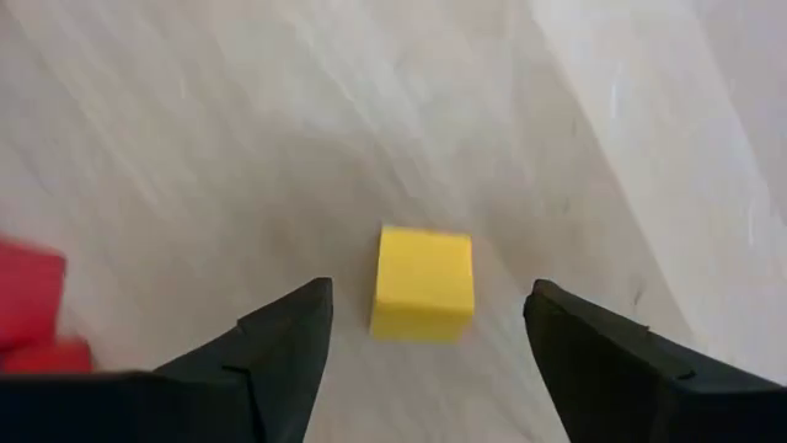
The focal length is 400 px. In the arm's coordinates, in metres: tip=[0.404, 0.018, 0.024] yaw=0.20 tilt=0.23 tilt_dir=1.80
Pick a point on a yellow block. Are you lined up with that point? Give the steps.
Yellow block: at (423, 283)
Spot straight below the gripper: (426, 275)
Error right in the image ≈ -0.001 m
Error up in the image ≈ -0.003 m
Image right, in the arm's axes = (cos(yaw), sin(yaw)) = (cos(0.20), sin(0.20)) = (0.980, 0.199)
Image up, in the arm's axes = (-sin(yaw), cos(yaw)) = (-0.199, 0.980)
Move = error right · image right + error up · image up = -0.001 · (0.980, 0.199) + (-0.003) · (-0.199, 0.980) = (0.000, -0.003) m
Target = tip + move = (0.404, 0.018) + (0.000, -0.003) = (0.404, 0.015) m
Distance to move = √(0.000² + (-0.003)²) = 0.003 m
Lined up (within 0.02 m)? 0.003 < 0.02, so yes
